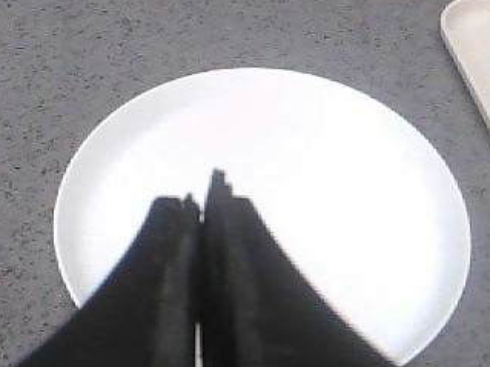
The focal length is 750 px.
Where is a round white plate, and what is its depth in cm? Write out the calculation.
Location: (352, 191)
Opposite edges: (69, 165), (469, 240)
Size in the image = √((469 - 69)² + (240 - 165)²) = 407 px
Real size ≈ 18.6 cm
Depth = focal length · real size / size in the image = 750 · 18.6 / 407 = 34.3 cm
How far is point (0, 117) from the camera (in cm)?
41.7
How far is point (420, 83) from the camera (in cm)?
43.3
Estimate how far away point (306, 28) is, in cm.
47.4
